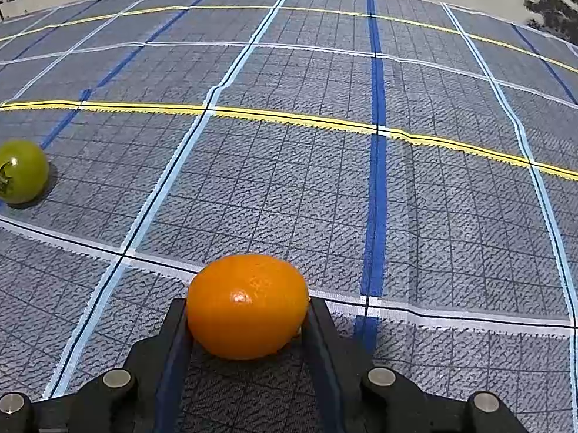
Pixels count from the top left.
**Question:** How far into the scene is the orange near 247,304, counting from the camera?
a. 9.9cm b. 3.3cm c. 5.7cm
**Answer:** a

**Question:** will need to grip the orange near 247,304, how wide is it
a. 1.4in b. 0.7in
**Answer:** a

